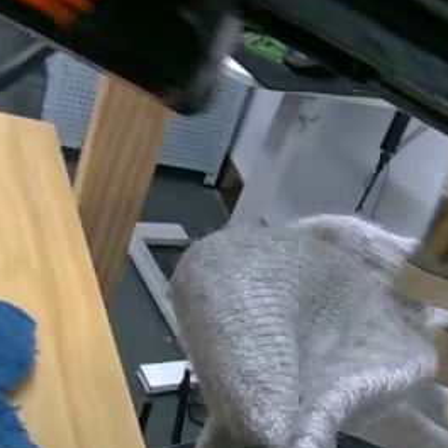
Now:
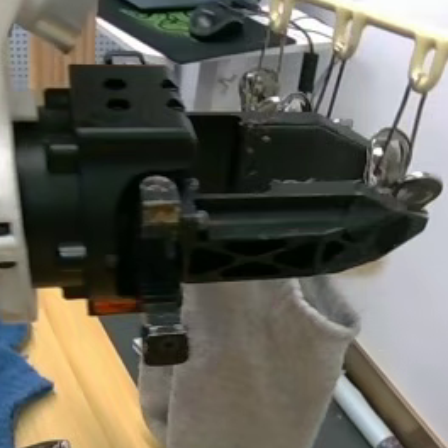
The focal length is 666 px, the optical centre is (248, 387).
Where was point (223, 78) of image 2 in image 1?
[304, 116]
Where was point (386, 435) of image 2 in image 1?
out of view
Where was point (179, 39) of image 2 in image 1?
[271, 64]
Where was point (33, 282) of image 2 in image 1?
moved
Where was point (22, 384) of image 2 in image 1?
out of view
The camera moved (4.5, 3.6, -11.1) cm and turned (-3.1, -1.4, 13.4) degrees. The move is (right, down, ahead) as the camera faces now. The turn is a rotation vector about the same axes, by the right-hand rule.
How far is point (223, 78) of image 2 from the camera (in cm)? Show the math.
In image 1: (304, 116)
Lens distortion: small
Without the rotation = (304, 116) rotated by (3.1, 1.4, -13.4) degrees = (252, 65)
Parallax in x = 252 − 223 = 29 px
Pixels from centre = 252 − 248 = 4 px
Depth = (focal length × move right − pixels from centre × move ahead) ÷ parallax = (666 × 4.5 − 4 × (-11.1)) ÷ 29 = (2997 − (-44.4)) ÷ 29 = 3041.4 ÷ 29 = 104.9 cm
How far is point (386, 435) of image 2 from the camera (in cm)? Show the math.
In image 1: out of view, so can't triangulate
Estimated depth ≈ 122.7 cm
